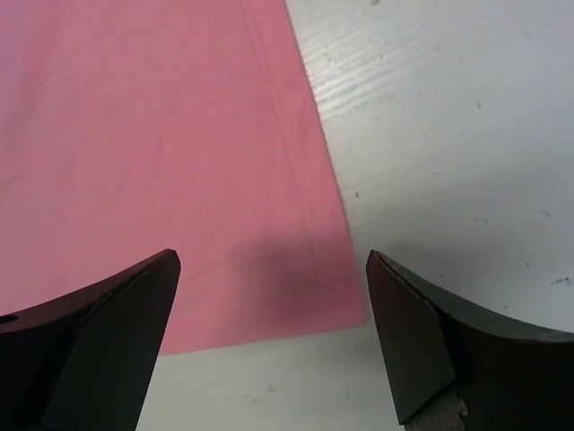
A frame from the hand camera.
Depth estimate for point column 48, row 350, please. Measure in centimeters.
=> 6.9 centimeters.
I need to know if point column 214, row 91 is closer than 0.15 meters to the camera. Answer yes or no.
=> No.
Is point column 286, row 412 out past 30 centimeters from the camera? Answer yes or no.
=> No.
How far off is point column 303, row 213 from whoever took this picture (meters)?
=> 0.203 meters.
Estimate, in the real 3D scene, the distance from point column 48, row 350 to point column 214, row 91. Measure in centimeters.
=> 16.5 centimeters.
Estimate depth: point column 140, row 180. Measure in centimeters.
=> 22.1 centimeters.
